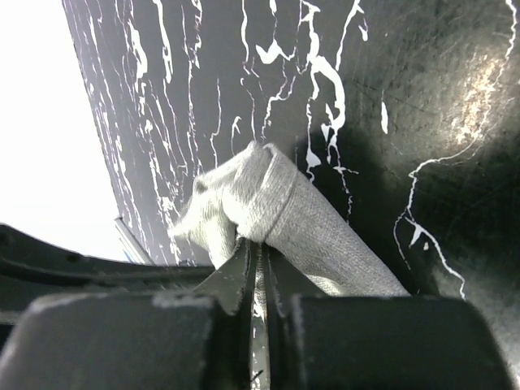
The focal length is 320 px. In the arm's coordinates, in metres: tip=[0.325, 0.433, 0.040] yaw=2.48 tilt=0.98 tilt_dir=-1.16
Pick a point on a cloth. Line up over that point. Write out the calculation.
Cloth: at (257, 198)
Going straight down, the gripper lands at: (297, 223)
Offset right in the picture ≈ 0.021 m (measured parallel to the ground, though from here the point appears left of the landing spot)
Offset up in the picture ≈ 0.035 m
Picture right, in the arm's axes = (cos(yaw), sin(yaw)) = (cos(2.48), sin(2.48)) = (-0.789, 0.614)
Picture up, in the arm's axes = (-sin(yaw), cos(yaw)) = (-0.614, -0.789)
Move = offset right * picture right + offset up * picture up = 0.021 * (-0.789, 0.614) + 0.035 * (-0.614, -0.789) = (-0.038, -0.015) m
Target = tip + move = (0.325, 0.433) + (-0.038, -0.015) = (0.287, 0.418) m
Length of the move = sqrt((-0.038)^2 + (-0.015)^2) = 0.041 m
Lined up to begin with (within 0.02 m)? 0.041 >= 0.02, so no
